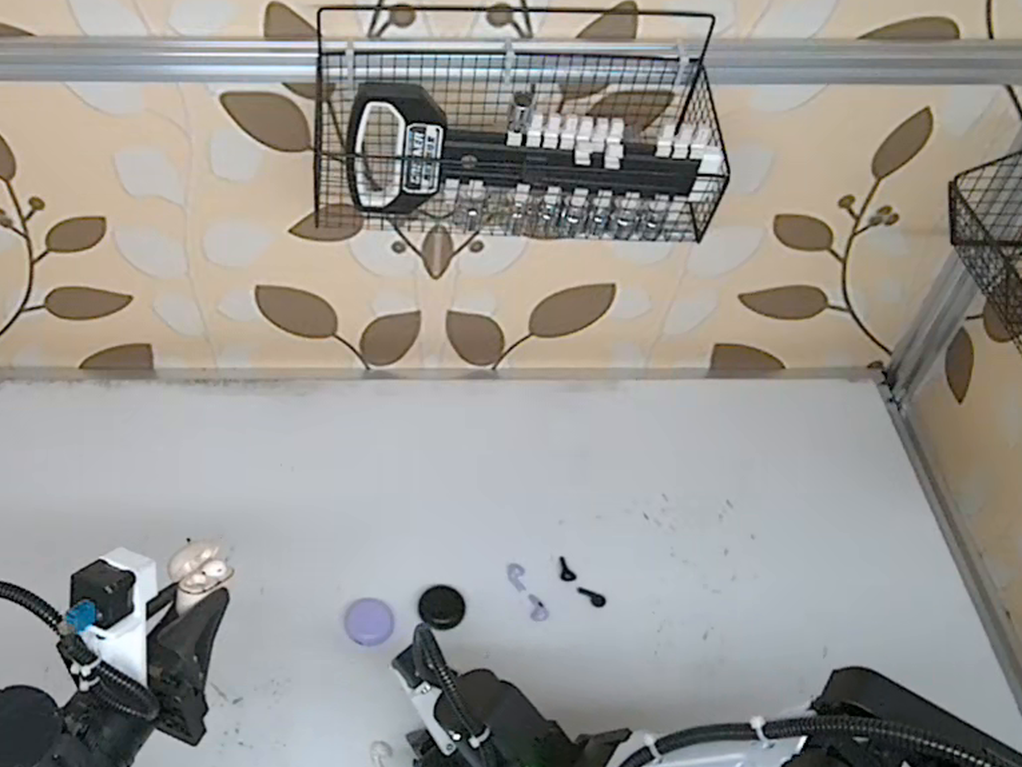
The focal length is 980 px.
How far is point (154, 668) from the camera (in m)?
0.63
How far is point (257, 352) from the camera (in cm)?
122.8
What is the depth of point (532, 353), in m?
1.23
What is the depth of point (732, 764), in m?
0.56
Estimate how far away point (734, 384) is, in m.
1.23
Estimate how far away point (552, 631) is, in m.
1.00
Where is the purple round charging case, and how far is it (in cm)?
(366, 622), 99.5 cm
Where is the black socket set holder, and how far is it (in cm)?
(405, 152), 85.1 cm
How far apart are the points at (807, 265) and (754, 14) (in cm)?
31.8
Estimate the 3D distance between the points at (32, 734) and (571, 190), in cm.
63.4
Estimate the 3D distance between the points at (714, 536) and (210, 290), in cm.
63.9
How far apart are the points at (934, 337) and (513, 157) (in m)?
0.66
